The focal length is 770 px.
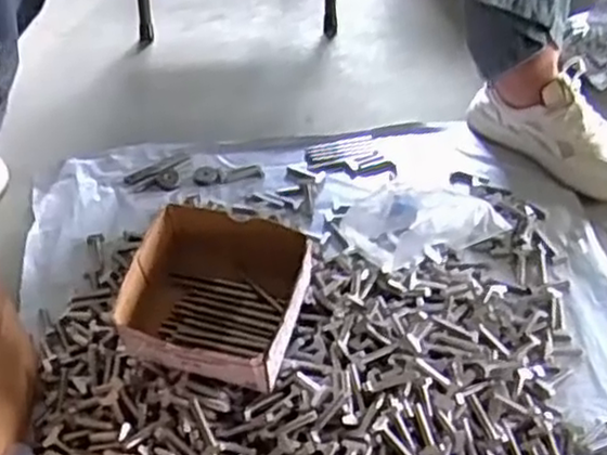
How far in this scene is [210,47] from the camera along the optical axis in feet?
4.196

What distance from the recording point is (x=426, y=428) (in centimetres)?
71.8

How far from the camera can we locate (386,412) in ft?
2.311

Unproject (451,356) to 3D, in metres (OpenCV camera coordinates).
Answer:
(0.150, 0.131, 0.781)

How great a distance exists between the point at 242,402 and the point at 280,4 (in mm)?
852

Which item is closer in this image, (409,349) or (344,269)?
(409,349)

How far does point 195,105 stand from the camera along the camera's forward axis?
119.2 cm

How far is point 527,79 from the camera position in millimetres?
1009

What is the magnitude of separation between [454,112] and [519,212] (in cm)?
26.8

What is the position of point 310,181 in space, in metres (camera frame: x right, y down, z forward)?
(0.009, -0.062, 1.054)

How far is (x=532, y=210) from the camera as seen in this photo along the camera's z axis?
1004 millimetres

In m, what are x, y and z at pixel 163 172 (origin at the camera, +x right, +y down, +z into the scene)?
(-0.192, -0.074, 1.059)

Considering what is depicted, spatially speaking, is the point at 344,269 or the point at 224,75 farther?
the point at 224,75

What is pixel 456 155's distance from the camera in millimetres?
1095

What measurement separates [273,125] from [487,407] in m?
0.555

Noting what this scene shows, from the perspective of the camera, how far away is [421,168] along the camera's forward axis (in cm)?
107.7

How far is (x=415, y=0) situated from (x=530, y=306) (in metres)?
0.713

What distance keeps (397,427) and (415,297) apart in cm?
18.9

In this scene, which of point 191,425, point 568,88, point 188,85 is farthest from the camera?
point 188,85

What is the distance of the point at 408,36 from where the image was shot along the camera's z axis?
1328 mm

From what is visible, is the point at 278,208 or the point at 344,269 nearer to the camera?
the point at 344,269

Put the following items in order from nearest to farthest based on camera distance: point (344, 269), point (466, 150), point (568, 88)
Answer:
point (344, 269) → point (568, 88) → point (466, 150)

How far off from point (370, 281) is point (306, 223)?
0.535 ft
